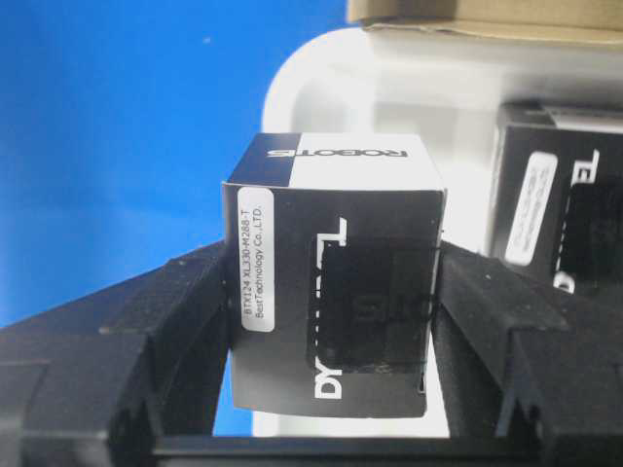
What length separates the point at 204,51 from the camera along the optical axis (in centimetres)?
26.2

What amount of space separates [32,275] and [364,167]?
9.72 inches

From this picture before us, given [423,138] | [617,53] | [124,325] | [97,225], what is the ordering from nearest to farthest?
[124,325]
[617,53]
[423,138]
[97,225]

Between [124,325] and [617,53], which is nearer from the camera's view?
[124,325]

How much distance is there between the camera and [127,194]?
0.294m

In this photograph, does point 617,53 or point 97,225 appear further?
point 97,225

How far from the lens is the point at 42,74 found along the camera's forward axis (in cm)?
28.0

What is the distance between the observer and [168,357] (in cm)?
10.1

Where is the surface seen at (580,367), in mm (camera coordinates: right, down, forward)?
(36, 16, 82)

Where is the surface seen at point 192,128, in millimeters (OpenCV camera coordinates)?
(-51, -50, 275)

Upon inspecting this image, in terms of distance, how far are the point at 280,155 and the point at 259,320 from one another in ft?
0.122

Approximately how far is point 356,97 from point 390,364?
131mm

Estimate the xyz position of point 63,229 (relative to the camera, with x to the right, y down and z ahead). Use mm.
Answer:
(-120, -7, 307)

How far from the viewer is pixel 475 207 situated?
255 millimetres

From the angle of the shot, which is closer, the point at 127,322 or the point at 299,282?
the point at 127,322

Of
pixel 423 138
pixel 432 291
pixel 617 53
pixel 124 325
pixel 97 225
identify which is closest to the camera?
pixel 124 325

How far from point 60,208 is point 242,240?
0.687 ft

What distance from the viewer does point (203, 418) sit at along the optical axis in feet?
0.422

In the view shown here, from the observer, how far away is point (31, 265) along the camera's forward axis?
1.046ft

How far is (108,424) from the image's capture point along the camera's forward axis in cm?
7.8

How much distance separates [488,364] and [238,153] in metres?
0.188

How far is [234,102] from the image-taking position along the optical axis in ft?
0.873
